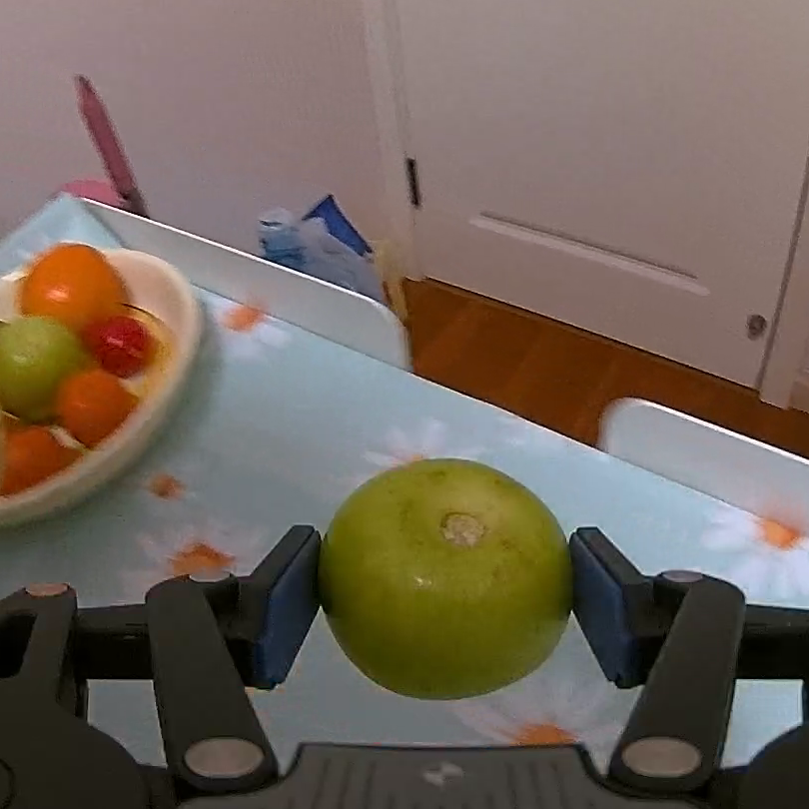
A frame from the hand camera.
What distance separates the small red fruit located at (x=121, y=344) from the camera, in millimeters? Answer: 356
Determine the physical width of the green apple located at (x=442, y=569). Measure in millimeters. Answer: 44
As seen in the photo, which lies farther from the camera: the green apple located at (x=442, y=569) or the light blue daisy cloth located at (x=288, y=420)? Answer: light blue daisy cloth
